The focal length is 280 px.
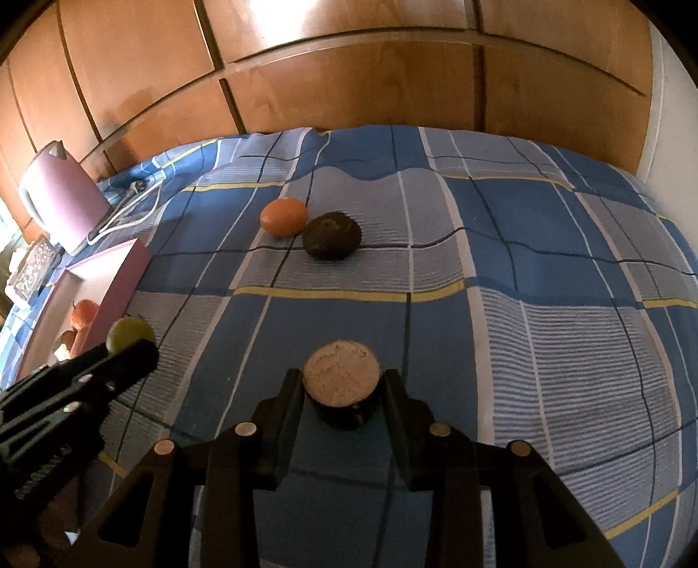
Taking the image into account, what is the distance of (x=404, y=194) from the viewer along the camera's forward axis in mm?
235

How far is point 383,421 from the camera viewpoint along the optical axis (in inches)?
4.62

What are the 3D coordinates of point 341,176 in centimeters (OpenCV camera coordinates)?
(-0.7, -10.5, 25.7)

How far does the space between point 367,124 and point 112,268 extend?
1.341 ft

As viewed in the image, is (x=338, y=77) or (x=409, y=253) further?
(x=338, y=77)

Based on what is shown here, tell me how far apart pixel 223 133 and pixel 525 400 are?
0.535 metres

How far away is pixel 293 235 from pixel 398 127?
0.802ft

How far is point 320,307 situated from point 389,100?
0.344m

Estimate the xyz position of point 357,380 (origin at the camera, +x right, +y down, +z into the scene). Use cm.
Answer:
(0.4, 3.9, 10.7)

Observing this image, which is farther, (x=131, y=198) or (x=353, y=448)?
(x=131, y=198)

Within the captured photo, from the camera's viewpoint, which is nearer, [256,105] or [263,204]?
[263,204]

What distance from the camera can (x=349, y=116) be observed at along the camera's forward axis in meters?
0.371

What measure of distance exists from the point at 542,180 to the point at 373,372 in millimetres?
276

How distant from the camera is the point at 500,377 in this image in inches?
4.57

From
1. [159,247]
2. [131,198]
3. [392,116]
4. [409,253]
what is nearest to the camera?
[409,253]

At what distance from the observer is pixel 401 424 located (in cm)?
8.0

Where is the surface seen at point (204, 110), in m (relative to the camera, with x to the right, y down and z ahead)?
(-0.247, -0.309, 0.363)

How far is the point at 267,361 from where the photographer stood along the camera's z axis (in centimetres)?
15.0

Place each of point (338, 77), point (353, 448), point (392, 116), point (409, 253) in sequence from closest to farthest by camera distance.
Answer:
point (353, 448)
point (409, 253)
point (338, 77)
point (392, 116)

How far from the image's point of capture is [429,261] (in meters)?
0.179

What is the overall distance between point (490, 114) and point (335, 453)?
0.458 meters

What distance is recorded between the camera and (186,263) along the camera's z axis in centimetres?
23.0

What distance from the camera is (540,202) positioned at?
0.206 m
